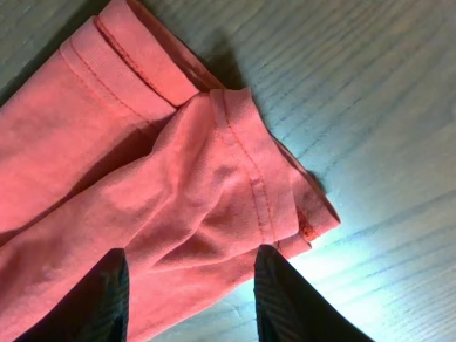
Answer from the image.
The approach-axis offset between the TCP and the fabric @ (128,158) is 8.8 cm.
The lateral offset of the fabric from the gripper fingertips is 2.9 cm to the left.
